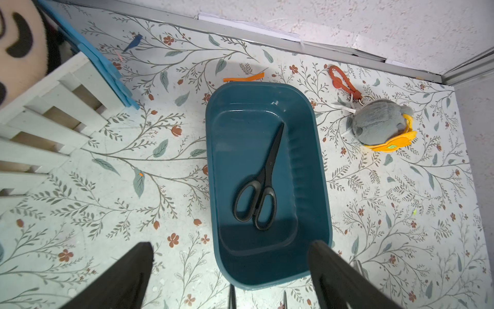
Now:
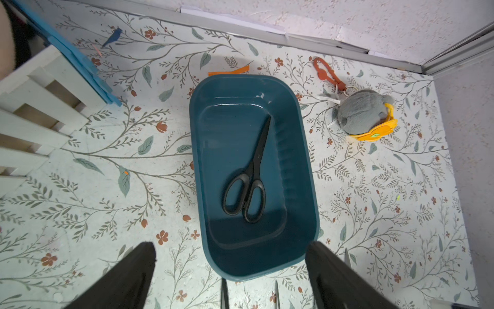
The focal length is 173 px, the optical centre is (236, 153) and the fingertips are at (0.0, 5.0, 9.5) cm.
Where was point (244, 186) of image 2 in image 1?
[255, 193]
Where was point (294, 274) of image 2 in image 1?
[303, 285]
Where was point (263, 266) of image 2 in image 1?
[273, 276]
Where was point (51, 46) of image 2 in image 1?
[80, 53]
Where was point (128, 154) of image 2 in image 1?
[143, 156]
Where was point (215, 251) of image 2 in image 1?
[225, 257]
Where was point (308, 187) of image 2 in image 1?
[320, 197]
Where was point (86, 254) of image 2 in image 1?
[100, 252]
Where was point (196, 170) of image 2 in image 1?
[210, 175]
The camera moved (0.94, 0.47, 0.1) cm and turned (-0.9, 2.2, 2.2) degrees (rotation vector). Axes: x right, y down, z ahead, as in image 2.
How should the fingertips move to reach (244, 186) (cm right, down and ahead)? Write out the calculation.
In image 1: (255, 193)
Lens distortion: small
With the camera's turn undone = (255, 193) rotated by (0.9, -2.2, -2.2) degrees = (250, 189)
Parallax in x = 250 - 244 = 6 px, too small to triangulate
Estimated depth ≈ 28.4 cm
Right of the camera ≈ 1.4 cm
Down from the camera ≈ 5.1 cm
From the fingertips = (right, down, depth) - fingertips = (1.4, 5.1, 28.4) - (0.0, 5.0, 9.5) = (1.4, 0.1, 18.9) cm
If I closed now, would that point be between the fingertips? no
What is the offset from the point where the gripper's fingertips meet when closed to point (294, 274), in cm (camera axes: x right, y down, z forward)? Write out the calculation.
In image 1: (303, 285)
Lens distortion: small
With the camera's turn undone = (303, 285) rotated by (0.9, -2.2, -2.2) degrees = (300, 276)
Parallax in x = 300 - 294 = 6 px, too small to triangulate
Estimated depth ≈ 28.2 cm
Right of the camera ≈ 9.6 cm
Down from the camera ≈ 18.5 cm
From the fingertips = (right, down, depth) - fingertips = (9.6, 18.5, 28.2) - (0.0, 5.0, 9.5) = (9.6, 13.5, 18.7) cm
If I closed now, would that point be between the fingertips? no
